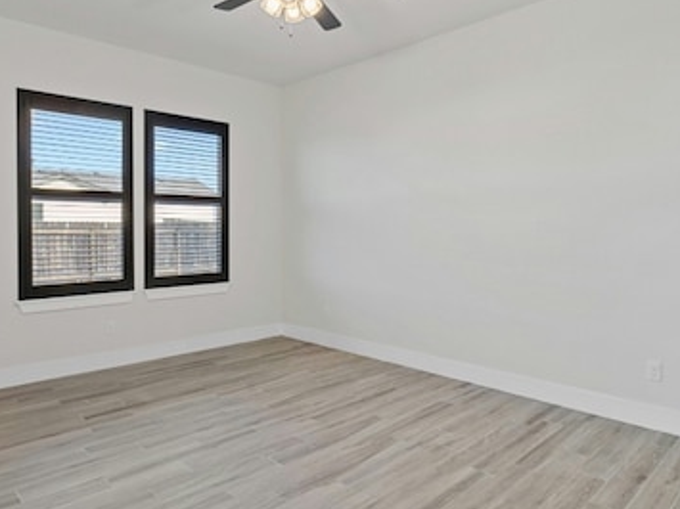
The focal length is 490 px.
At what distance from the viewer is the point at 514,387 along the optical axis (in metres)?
3.60

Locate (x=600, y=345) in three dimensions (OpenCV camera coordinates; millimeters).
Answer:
(1706, 586, 3117)

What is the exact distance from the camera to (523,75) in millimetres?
3422

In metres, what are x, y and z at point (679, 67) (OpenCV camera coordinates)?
(2.00, -1.10, 2.69)

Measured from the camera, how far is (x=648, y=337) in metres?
2.90

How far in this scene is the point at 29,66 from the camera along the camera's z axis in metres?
4.03

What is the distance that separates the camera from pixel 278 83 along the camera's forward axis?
5.43 metres

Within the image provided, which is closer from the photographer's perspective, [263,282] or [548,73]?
[548,73]

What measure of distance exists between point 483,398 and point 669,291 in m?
1.43

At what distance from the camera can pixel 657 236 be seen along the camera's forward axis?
2.83m

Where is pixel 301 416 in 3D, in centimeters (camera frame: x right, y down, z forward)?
(-23, 104, 331)

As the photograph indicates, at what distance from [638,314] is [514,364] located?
0.97m

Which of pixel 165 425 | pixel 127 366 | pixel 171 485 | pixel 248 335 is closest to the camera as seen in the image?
pixel 171 485

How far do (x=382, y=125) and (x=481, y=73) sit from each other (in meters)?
1.11

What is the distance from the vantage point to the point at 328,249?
16.8 ft

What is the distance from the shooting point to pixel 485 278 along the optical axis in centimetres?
375

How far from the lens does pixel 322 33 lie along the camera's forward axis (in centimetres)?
395

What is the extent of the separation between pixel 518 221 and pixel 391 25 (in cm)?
182

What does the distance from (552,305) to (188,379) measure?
2.86 meters

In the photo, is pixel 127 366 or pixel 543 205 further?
pixel 127 366

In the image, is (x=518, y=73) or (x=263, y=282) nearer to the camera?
(x=518, y=73)

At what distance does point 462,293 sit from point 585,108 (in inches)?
64.9

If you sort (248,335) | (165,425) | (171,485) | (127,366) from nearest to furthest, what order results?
(171,485) → (165,425) → (127,366) → (248,335)
